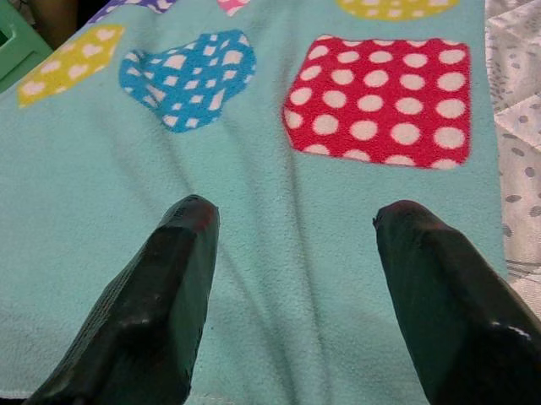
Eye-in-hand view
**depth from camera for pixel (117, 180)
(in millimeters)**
251 millimeters

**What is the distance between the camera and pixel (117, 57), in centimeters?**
34.1 centimeters

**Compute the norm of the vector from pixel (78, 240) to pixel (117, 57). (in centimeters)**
20.5 centimeters

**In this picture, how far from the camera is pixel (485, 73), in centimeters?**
27.4 centimeters

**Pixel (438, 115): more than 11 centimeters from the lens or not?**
Yes

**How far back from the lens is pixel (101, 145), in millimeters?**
274 millimeters

